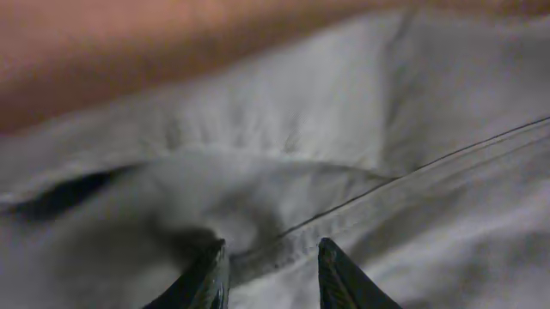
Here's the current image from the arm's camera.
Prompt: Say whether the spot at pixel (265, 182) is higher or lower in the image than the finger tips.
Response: higher

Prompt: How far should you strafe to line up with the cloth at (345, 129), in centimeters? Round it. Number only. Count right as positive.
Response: 4

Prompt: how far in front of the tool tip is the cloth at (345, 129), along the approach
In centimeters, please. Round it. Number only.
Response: 7

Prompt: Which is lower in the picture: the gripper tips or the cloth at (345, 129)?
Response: the gripper tips

